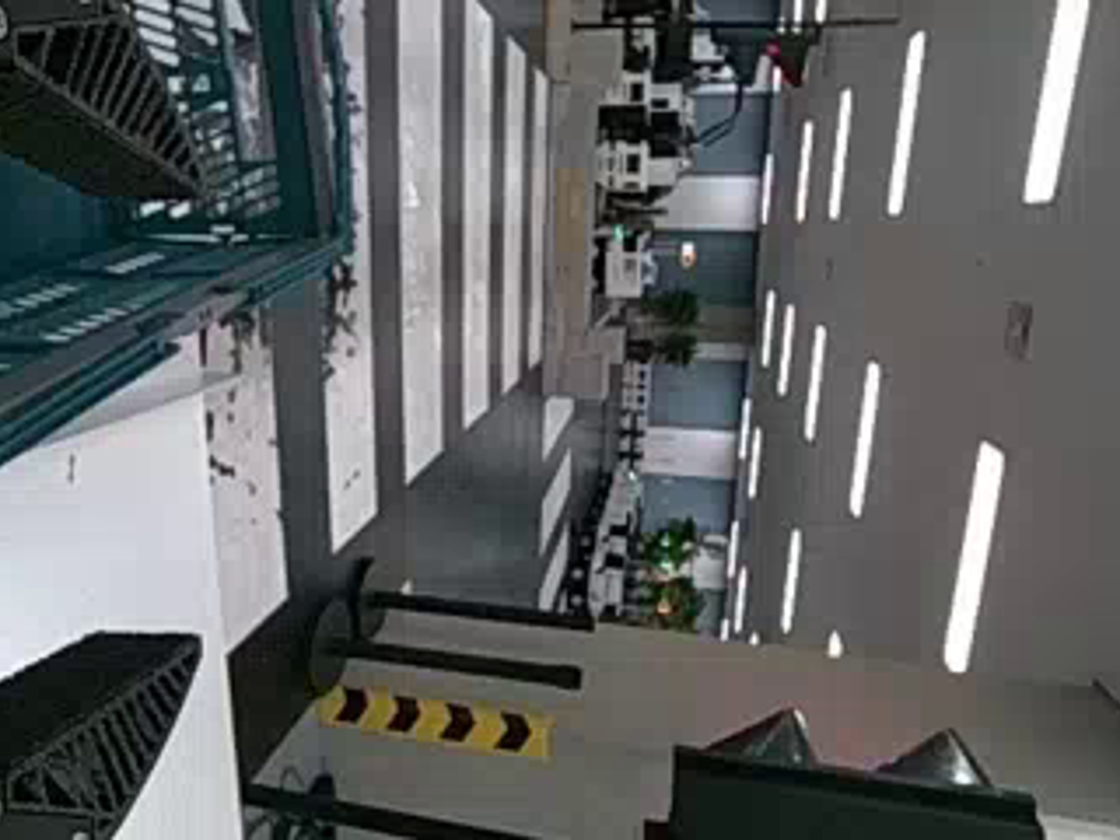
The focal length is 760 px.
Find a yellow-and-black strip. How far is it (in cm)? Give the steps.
Pixel: (432, 722)
Edge pixels: (319, 703), (548, 739)
Span in pixels = √((548 - 319)² + (739 - 703)²) = 232 px
Actual span ≈ 79.5 cm
Depth = focal length × actual span / span in pixels = 760 × 79.5 / 232 = 260.4 cm
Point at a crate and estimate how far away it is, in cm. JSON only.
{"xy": [36, 285], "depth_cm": 40.1}
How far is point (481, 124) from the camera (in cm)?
409.7
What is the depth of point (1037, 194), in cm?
342.3
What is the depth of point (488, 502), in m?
4.93
